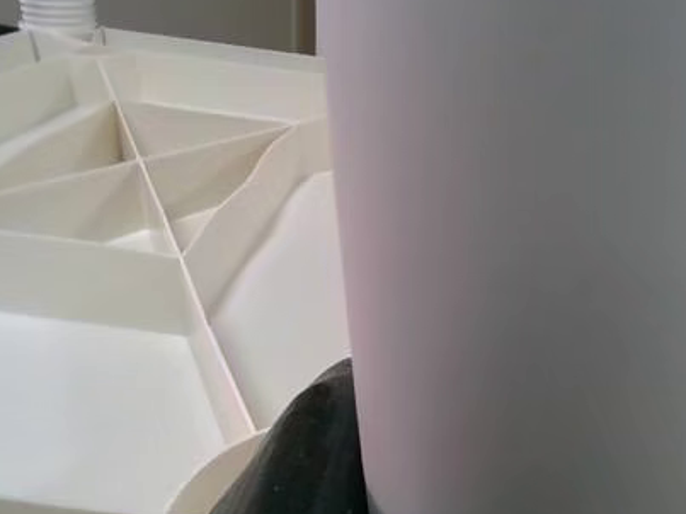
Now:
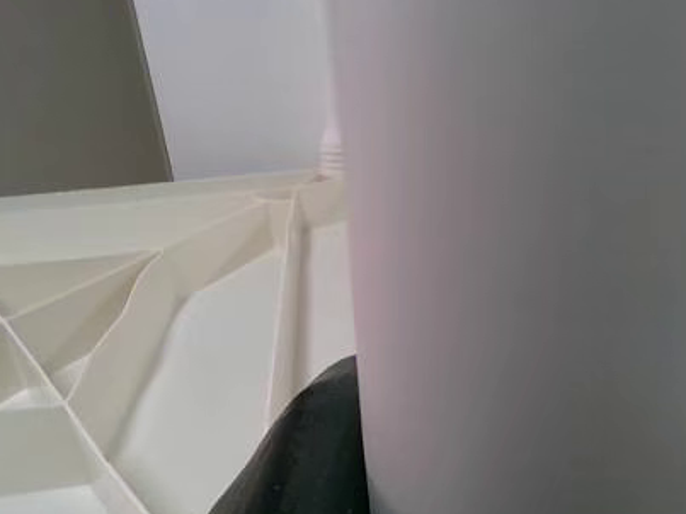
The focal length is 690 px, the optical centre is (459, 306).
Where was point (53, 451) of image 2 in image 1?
[160, 298]
